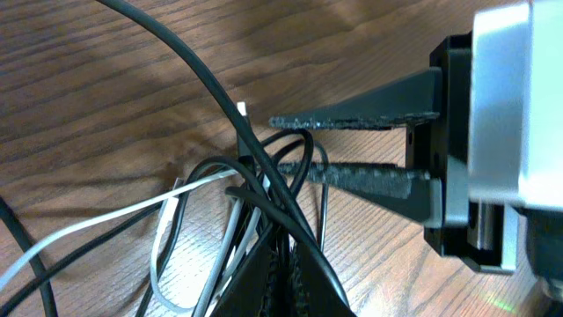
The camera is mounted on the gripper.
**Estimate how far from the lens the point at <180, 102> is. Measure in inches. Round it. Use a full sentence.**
Measured from the camera, the point at <180, 102> is 7 in away.

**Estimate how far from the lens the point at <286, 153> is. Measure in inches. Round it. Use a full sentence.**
Measured from the camera, the point at <286, 153> is 8 in away.

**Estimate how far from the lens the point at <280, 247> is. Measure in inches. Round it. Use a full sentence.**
Measured from the camera, the point at <280, 247> is 4 in away.

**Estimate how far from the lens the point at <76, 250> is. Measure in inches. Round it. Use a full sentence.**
Measured from the camera, the point at <76, 250> is 6 in away.

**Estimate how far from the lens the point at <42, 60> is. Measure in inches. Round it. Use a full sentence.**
Measured from the camera, the point at <42, 60> is 6 in away.

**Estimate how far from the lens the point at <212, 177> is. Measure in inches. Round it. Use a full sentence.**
Measured from the camera, the point at <212, 177> is 8 in away.

